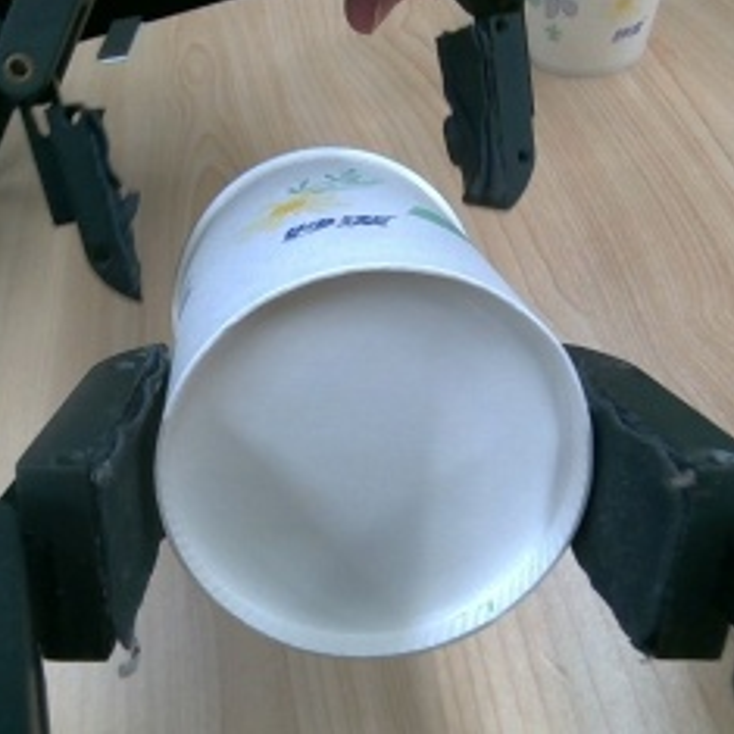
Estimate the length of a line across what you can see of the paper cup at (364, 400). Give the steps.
Real size ≈ 4.9 cm
Opposite edges: (180, 548), (507, 287)
Size in the image = √((507 − 180)² + (548 − 287)²) = 418 px
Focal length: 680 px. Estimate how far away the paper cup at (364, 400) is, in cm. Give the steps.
Depth = focal length × real size / size in the image = 680 × 4.9 / 418 = 8.0 cm
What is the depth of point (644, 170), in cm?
27.6
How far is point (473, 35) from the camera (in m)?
0.144
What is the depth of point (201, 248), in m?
0.118
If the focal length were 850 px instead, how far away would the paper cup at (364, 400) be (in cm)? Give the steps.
Depth = focal length × real size / size in the image = 850 × 4.9 / 418 = 10.0 cm
